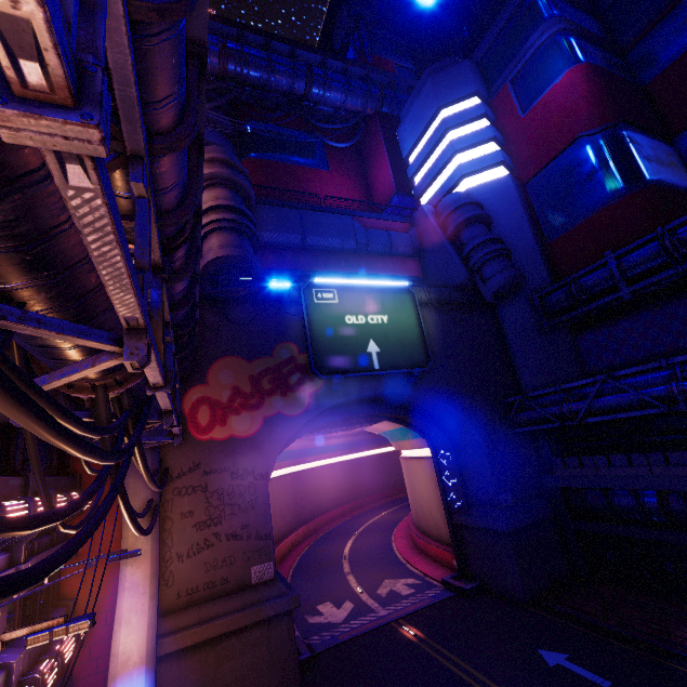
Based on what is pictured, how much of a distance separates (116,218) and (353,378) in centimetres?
1763

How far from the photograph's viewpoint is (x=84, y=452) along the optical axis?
2789mm

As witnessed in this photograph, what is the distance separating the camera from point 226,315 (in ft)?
58.6

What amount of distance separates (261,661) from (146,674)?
516 cm

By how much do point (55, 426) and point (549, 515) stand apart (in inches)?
984

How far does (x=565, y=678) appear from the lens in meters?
12.9

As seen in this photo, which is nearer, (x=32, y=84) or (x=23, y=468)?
(x=32, y=84)

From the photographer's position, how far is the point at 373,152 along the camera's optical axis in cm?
3844

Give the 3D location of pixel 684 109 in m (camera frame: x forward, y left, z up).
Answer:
(24.06, -23.69, 16.24)

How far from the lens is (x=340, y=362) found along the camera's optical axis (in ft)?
61.4

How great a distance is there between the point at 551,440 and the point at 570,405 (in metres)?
3.66

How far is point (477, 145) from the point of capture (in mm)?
28935

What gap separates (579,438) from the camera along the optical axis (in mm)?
19829

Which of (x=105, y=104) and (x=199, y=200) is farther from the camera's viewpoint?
(x=199, y=200)

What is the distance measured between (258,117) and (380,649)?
45652mm

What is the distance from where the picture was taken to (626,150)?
847 inches

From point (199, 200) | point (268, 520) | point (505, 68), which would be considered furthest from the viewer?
point (505, 68)

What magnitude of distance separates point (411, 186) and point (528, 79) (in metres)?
12.3

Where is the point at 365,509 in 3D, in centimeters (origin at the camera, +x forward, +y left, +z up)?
(5404, -338, -2588)

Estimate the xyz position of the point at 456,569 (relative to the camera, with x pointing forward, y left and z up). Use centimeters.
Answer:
(2398, -780, -1569)

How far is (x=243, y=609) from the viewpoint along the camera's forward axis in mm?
13612

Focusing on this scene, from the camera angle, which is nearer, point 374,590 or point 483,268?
point 483,268

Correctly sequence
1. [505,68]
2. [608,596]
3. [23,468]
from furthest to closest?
1. [505,68]
2. [608,596]
3. [23,468]
